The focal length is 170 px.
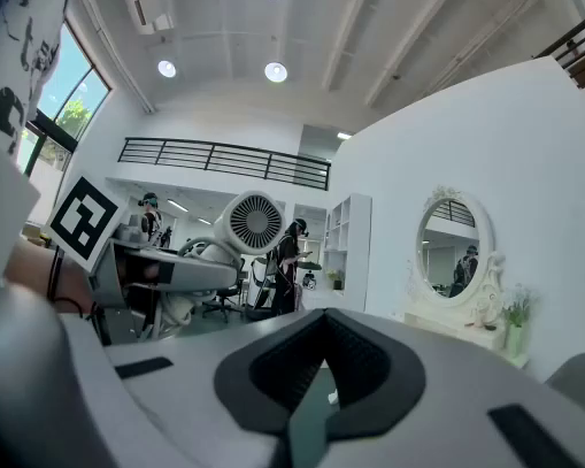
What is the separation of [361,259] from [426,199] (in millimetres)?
971

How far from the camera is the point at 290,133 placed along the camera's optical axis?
15.145 feet

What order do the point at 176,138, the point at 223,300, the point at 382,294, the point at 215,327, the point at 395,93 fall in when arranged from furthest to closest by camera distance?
the point at 176,138, the point at 395,93, the point at 223,300, the point at 215,327, the point at 382,294

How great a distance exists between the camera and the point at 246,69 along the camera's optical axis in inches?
151.13

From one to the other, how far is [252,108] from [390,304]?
5.952 metres

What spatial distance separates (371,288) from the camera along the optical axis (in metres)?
1.590

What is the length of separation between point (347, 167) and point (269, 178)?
212.6 centimetres

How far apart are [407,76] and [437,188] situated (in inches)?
192.21

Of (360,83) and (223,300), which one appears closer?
(223,300)

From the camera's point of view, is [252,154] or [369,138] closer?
[369,138]

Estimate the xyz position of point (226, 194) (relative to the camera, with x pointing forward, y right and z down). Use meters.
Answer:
(4.304, -1.674, -0.964)

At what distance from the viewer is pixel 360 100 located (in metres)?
4.333

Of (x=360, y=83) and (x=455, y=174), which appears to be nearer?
(x=455, y=174)

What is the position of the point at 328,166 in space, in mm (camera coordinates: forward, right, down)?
(4510, 953, -1884)

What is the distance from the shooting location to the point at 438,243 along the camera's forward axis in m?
0.864

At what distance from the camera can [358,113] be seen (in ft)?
14.612

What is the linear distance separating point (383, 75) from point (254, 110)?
3.876 meters

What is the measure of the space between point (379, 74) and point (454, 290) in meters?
5.552

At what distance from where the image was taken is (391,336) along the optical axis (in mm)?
64

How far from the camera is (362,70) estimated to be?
332.6cm

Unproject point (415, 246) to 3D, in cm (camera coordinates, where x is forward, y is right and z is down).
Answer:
(97.9, 81.3, 9.7)

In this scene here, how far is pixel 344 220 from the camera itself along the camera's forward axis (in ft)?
6.531

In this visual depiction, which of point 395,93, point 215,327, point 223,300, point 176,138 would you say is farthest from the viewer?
point 176,138
